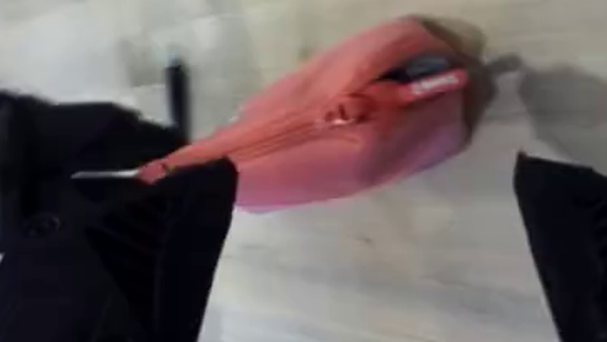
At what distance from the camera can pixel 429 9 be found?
32.8 cm

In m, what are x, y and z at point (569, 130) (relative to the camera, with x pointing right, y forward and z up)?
(0.130, 0.287, 0.019)

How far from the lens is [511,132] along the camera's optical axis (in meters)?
0.310

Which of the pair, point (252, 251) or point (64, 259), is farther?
point (252, 251)

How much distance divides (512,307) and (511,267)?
0.077 ft

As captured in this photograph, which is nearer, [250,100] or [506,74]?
[506,74]

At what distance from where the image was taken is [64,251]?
140mm

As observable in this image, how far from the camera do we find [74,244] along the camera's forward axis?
0.142 meters

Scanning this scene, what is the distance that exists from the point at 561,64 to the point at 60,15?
0.548m

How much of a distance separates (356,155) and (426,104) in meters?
0.042

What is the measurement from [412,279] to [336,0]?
18.2cm

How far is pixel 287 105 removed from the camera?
1.010ft

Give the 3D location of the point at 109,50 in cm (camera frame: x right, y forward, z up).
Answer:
(-18.5, 60.6, 11.7)

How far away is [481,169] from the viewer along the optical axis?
1.080ft

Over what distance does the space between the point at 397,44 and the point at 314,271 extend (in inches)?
8.66

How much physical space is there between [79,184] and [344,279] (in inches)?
7.26

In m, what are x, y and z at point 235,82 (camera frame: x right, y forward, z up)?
(-0.051, 0.472, 0.068)

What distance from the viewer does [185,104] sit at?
52.8 centimetres

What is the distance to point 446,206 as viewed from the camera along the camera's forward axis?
35.3 cm

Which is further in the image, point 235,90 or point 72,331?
point 235,90

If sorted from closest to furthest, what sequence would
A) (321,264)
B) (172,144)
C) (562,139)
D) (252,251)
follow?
(562,139)
(172,144)
(321,264)
(252,251)

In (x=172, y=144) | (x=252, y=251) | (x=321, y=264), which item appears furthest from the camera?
(x=252, y=251)

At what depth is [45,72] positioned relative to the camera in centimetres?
72.4
